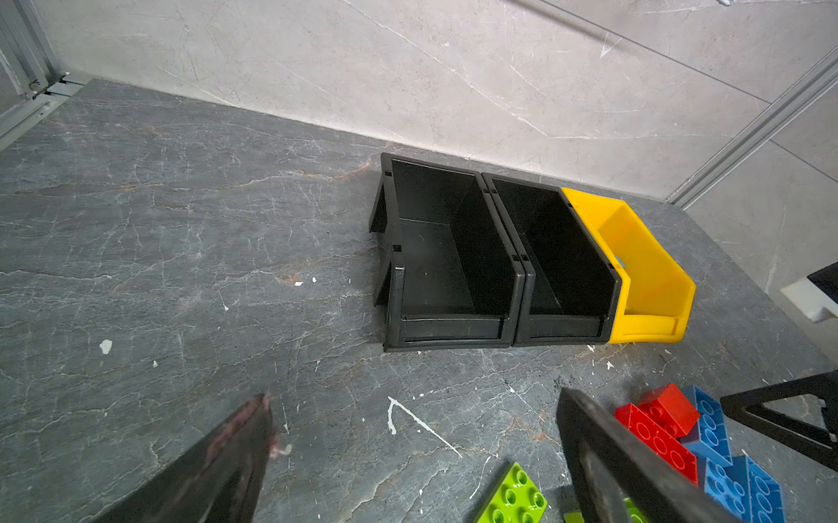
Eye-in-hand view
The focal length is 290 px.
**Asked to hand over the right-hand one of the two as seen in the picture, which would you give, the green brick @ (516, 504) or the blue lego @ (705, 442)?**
The blue lego

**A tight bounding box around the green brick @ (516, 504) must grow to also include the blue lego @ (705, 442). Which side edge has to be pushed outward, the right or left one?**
Right

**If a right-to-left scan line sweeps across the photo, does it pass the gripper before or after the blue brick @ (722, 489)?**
After

